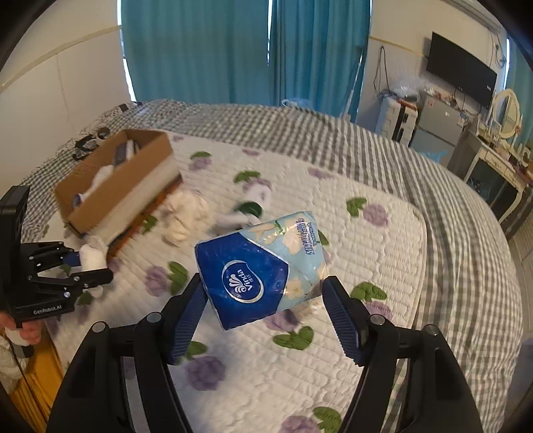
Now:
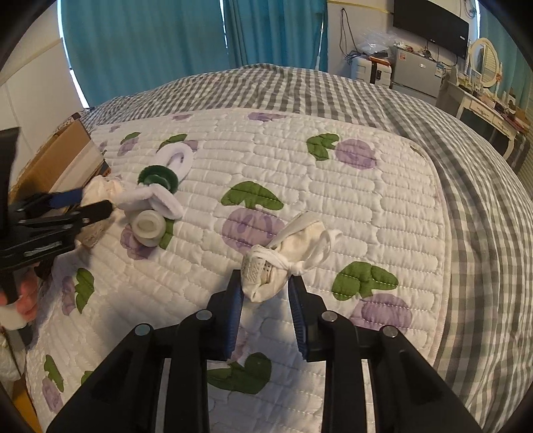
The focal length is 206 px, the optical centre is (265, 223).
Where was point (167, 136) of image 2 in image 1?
[241, 169]
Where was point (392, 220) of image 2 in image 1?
[389, 261]
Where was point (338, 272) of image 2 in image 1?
[354, 286]
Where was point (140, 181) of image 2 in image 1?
[238, 209]
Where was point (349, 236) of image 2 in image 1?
[363, 267]
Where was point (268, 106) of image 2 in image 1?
[321, 163]
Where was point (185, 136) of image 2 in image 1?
[259, 174]
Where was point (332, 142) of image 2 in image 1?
[362, 204]
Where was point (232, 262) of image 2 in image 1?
hidden
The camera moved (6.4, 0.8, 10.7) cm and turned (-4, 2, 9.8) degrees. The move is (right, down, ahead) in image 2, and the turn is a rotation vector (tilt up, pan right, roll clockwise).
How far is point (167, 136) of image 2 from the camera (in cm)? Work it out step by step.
Match in image 1: (241, 169)
Lens distortion: too large to triangulate
Depth by eye ~ 24.7 cm
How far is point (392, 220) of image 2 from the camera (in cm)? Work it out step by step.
Match in image 1: (389, 261)
Lens distortion: too large to triangulate
Depth by eye ~ 14.5 cm
